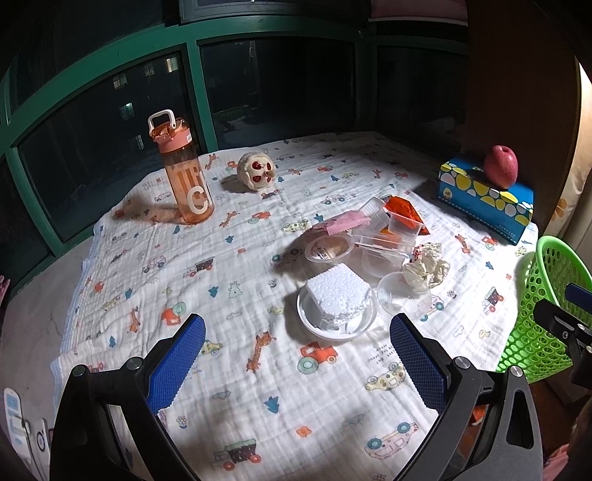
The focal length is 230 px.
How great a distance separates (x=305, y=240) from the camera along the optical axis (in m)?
0.369

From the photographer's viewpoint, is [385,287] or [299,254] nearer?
[385,287]

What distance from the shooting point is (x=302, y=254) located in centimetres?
34.6

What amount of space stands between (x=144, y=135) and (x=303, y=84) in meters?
0.518

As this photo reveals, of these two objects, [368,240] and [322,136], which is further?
[322,136]

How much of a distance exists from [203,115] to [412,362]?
669 millimetres

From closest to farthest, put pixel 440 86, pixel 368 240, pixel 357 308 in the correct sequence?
pixel 357 308, pixel 368 240, pixel 440 86

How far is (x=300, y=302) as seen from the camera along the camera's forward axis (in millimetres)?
265

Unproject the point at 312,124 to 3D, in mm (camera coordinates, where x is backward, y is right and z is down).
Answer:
(-716, 61, -450)

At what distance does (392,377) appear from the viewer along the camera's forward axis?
0.198 metres

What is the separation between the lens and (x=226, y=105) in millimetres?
536

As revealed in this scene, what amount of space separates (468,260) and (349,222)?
0.227 m

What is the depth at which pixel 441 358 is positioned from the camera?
2.61 inches

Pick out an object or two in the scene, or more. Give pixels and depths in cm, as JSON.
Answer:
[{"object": "round white dish", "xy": [315, 326], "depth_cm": 24.2}]

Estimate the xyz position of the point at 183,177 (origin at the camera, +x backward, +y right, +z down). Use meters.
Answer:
(-0.372, -0.208, -0.138)

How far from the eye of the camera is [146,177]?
522 mm

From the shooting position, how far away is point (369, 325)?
0.241m

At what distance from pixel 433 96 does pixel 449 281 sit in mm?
646
